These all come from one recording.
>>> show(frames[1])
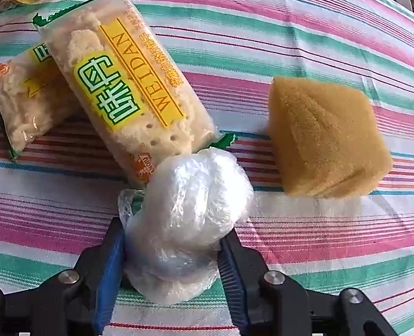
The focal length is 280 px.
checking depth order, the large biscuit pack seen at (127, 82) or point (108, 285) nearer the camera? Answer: It's point (108, 285).
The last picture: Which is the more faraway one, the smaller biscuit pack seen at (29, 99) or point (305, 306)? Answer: I'd go with the smaller biscuit pack seen at (29, 99).
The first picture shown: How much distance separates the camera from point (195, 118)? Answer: Roughly 5.0 in from the viewpoint.
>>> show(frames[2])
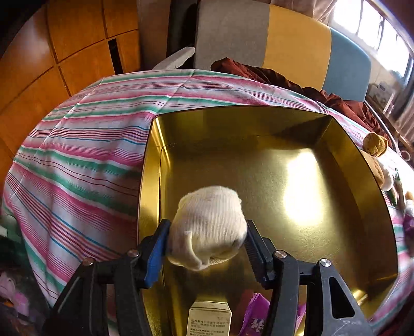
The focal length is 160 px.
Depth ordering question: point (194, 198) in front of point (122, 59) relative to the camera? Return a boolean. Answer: True
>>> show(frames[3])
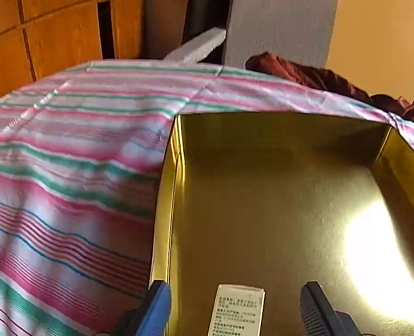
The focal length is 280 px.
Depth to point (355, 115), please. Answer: That's 16.2 in.
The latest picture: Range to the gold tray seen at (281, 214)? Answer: 9.9 in.
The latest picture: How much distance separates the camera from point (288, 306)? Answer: I'd estimate 7.2 in.
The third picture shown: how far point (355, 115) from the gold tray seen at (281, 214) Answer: Around 10.8 in.
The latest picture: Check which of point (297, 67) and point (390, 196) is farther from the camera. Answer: It would be point (297, 67).
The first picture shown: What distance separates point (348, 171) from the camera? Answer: It's 4.8 in away.
